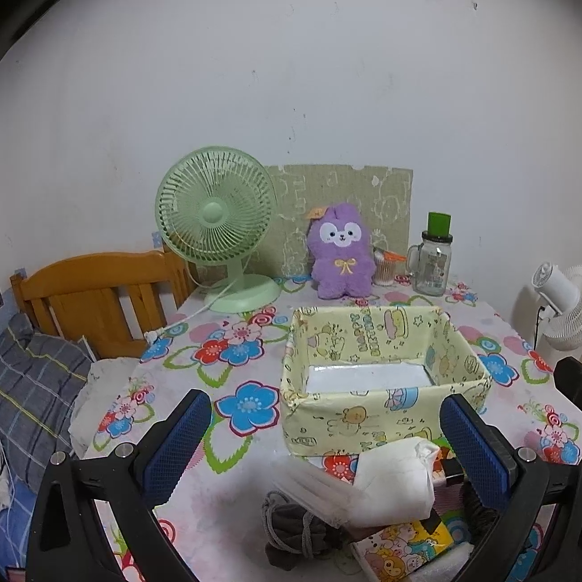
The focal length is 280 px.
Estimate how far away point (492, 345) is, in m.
0.427
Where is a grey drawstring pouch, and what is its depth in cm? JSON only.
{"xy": [295, 528], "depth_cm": 16.8}
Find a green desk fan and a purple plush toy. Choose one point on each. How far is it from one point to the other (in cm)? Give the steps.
Green desk fan: pixel (216, 224), depth ≈ 41.2 cm
Purple plush toy: pixel (344, 257), depth ≈ 56.4 cm
Gap in the image plane ≈ 22.0 cm
Depth gap = 56.4 - 41.2 = 15.2 cm
Straight-line distance = √(gap in the image plane² + depth gap²) = √(22.0² + 15.2²) = 26.7 cm
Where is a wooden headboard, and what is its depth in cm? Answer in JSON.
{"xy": [93, 300], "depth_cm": 64.8}
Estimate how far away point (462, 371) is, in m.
0.267
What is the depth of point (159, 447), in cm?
6.6
